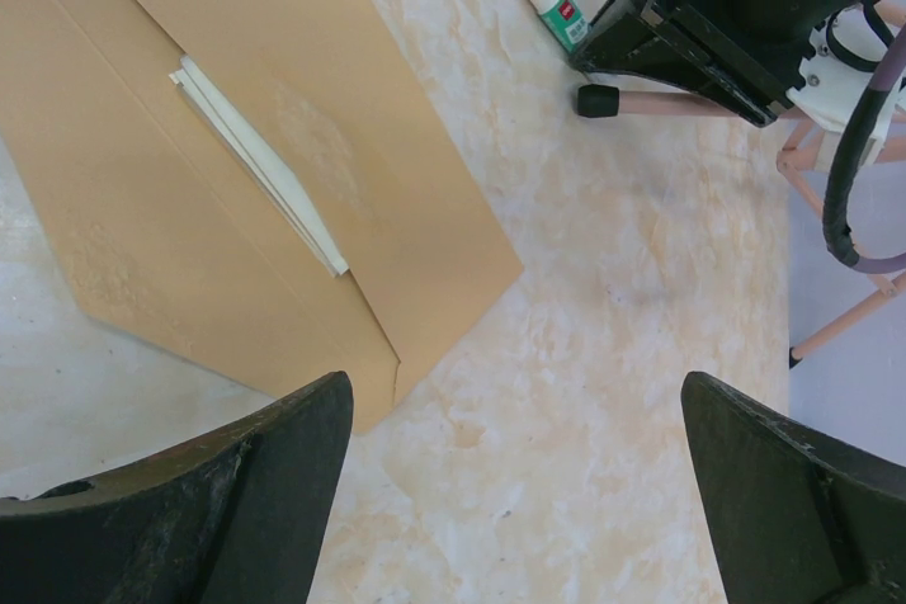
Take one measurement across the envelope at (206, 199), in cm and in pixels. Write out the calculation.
True size ~ 16.5 cm
Edges: (68, 277), (419, 82)
Apparent size = sqrt((419 - 68)**2 + (277 - 82)**2) = 402 px
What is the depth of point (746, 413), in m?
0.109
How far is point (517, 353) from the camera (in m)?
0.317
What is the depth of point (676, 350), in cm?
43.3
